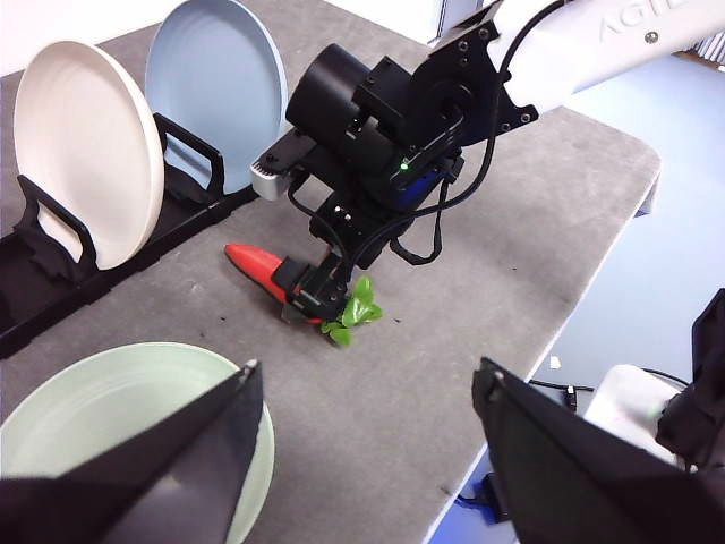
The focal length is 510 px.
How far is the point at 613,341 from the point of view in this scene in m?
1.397

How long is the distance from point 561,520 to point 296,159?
1.029ft

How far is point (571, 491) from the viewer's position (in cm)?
8.5

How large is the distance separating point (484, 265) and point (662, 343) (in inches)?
43.82

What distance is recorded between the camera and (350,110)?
326 millimetres

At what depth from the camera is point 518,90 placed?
294 millimetres

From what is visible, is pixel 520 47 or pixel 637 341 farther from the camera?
pixel 637 341

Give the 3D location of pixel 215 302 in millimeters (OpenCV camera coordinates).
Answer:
(-148, 28, 491)

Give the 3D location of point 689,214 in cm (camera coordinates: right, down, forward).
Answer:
(112.2, -20.5, 182.4)

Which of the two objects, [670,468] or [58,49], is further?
[58,49]

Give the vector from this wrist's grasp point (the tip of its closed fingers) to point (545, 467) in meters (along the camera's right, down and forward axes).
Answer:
(0.032, 0.008, -0.039)

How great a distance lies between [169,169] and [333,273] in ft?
0.914

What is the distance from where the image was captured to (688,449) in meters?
0.415

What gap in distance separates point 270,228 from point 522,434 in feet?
1.597

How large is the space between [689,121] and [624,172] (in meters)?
1.974

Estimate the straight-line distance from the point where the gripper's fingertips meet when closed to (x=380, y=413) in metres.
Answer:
0.312

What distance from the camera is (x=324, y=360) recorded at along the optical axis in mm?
458

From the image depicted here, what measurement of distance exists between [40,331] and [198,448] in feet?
1.453

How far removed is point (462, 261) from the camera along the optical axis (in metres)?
0.555

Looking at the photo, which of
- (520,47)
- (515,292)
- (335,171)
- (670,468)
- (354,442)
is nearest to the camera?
(670,468)

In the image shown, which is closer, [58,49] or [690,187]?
[58,49]

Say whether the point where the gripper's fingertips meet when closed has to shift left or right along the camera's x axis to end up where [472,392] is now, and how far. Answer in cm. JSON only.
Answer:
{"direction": "right", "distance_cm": 2.8}

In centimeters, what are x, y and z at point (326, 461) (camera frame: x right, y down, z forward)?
(-3.4, 14.7, 39.9)

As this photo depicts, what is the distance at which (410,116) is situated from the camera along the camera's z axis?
0.317 m

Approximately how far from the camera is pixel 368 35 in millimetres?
898

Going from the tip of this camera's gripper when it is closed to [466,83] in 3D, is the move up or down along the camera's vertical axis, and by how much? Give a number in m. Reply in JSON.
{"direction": "up", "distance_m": 0.137}

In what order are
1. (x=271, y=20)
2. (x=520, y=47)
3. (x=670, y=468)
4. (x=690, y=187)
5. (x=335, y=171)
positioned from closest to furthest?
(x=670, y=468) → (x=520, y=47) → (x=335, y=171) → (x=271, y=20) → (x=690, y=187)
